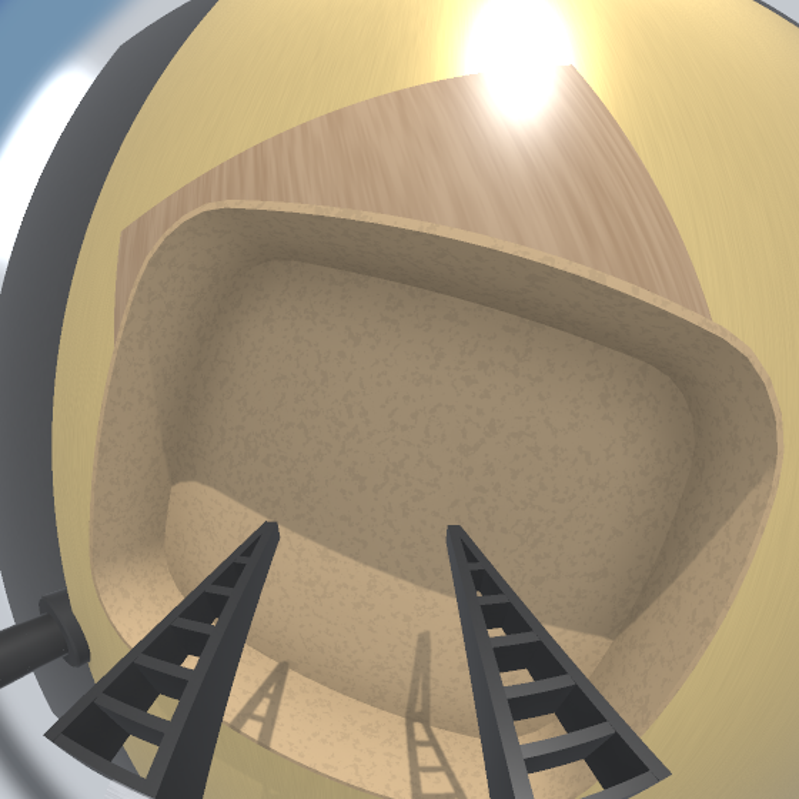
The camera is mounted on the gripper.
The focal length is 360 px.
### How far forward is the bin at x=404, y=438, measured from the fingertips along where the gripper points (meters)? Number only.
0.042

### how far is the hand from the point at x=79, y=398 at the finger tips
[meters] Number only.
0.273

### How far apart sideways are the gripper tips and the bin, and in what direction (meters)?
right by 0.017

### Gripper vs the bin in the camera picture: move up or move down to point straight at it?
up

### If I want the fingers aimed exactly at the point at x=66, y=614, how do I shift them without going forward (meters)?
left by 0.333; down by 0.196

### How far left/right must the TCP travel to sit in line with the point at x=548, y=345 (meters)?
right by 0.079

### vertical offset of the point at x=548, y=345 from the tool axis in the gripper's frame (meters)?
up by 0.061

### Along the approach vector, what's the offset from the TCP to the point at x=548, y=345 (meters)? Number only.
0.042

